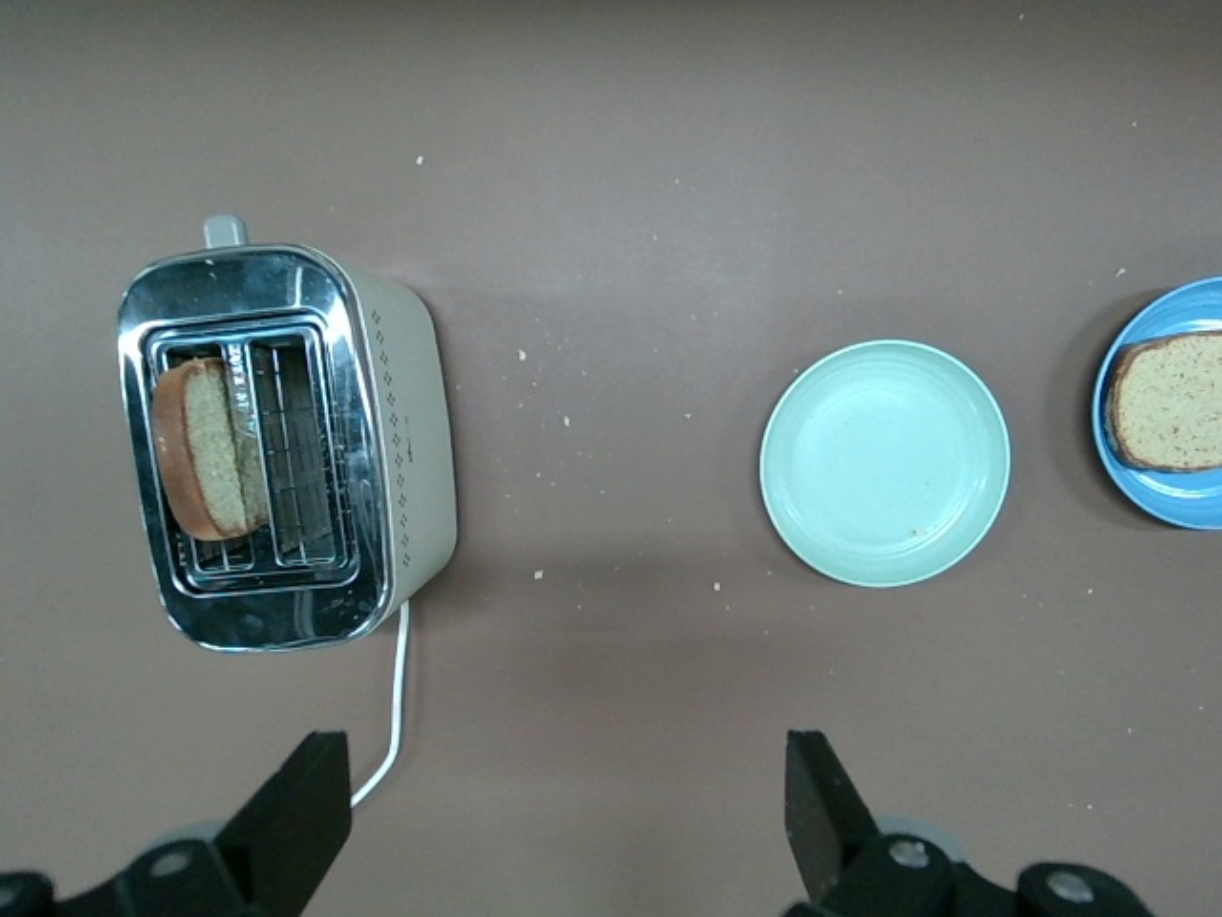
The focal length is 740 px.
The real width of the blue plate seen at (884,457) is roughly 20cm.
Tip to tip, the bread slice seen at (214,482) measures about 10cm.
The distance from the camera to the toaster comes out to 44cm.
